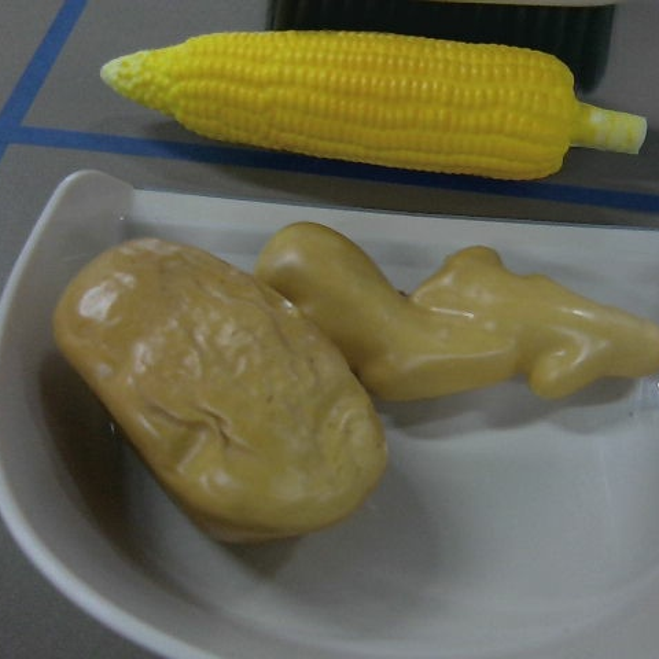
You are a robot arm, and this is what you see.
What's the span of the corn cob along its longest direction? It's 20.9 cm long.
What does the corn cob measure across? Around 4.6 cm, I'd say.
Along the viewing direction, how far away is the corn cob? It's about 22.5 cm away.
